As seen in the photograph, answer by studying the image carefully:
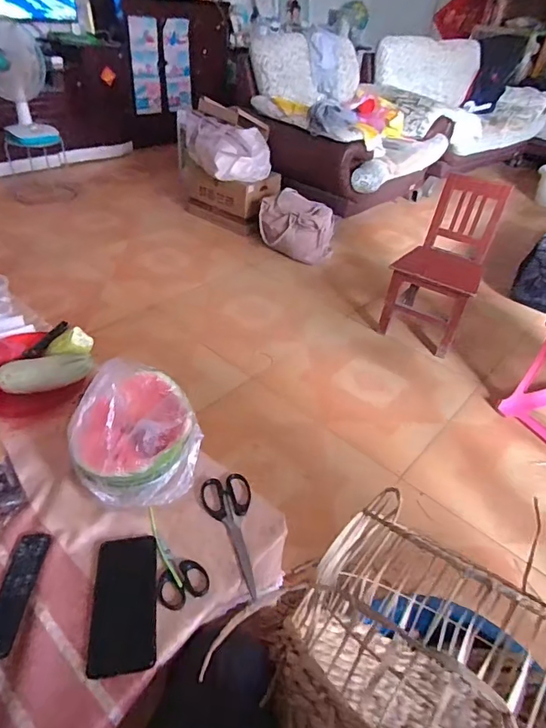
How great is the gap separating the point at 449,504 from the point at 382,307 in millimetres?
847

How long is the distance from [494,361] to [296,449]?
3.269ft

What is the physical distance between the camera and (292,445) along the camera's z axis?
1.480 metres

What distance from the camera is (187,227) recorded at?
2593 mm

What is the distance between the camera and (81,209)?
2.630m

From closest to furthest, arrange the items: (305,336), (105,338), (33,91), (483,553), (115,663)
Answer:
(115,663), (483,553), (105,338), (305,336), (33,91)

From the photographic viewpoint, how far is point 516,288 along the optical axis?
211.1 cm

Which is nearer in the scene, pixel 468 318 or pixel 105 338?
pixel 105 338

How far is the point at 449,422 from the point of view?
1465 mm

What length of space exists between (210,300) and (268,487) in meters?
0.938

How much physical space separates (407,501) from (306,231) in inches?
54.41

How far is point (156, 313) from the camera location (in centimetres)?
186.9

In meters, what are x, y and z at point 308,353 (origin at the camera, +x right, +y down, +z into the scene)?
(0.136, -0.039, 1.753)

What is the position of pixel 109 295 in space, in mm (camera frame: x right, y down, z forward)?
(-703, -297, 1949)

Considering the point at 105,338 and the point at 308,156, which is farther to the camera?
the point at 308,156

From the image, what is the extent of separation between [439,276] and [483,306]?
0.441 metres

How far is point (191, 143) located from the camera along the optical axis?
89.72 inches

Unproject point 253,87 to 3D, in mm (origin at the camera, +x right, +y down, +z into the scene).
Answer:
(-107, -1482, 2427)

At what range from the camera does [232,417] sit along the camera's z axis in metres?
1.467

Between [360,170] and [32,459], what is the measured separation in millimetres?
2049

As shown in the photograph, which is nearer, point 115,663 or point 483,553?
point 115,663

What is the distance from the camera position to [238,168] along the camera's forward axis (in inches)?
89.38

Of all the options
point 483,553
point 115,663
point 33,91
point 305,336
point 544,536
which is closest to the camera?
point 115,663
